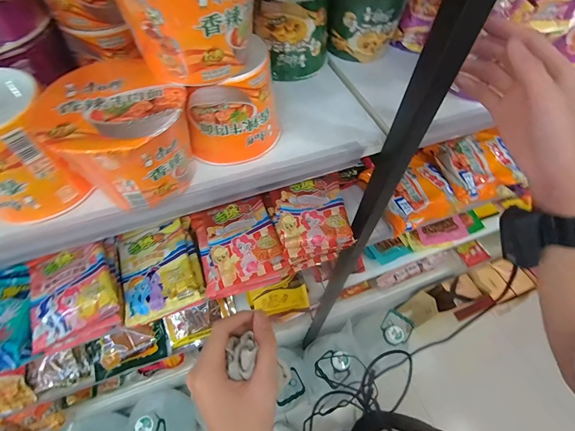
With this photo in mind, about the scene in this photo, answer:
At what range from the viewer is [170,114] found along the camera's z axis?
26.6cm

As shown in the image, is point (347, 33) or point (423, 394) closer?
point (347, 33)

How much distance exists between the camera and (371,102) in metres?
0.446

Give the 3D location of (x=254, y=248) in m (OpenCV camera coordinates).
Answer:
(-0.058, 0.057, 0.534)

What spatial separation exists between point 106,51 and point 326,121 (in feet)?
0.940

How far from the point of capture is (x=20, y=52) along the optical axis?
0.317 m

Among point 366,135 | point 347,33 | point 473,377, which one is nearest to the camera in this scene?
point 366,135

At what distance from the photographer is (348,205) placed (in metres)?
0.753

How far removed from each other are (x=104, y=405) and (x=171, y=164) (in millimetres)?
1150

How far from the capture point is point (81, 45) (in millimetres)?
350

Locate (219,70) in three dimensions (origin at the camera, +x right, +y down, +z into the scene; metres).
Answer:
(-0.063, -0.134, 0.282)

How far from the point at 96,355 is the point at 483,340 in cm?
216.7

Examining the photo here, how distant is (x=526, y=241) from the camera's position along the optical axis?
341 millimetres

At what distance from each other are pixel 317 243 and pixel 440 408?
2.326 metres

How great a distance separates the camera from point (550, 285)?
0.380 metres

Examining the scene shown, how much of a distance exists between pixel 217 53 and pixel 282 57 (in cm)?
20.8

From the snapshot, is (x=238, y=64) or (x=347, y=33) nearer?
(x=238, y=64)

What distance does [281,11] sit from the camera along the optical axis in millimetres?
401

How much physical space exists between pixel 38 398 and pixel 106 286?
0.529 meters

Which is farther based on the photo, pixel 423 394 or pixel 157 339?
pixel 423 394

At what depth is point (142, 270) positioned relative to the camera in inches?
20.41

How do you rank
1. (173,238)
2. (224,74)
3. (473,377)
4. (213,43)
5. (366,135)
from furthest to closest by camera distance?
(473,377) > (173,238) > (366,135) > (224,74) > (213,43)

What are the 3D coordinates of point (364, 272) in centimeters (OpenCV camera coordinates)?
(22.9, 16.9, 92.9)
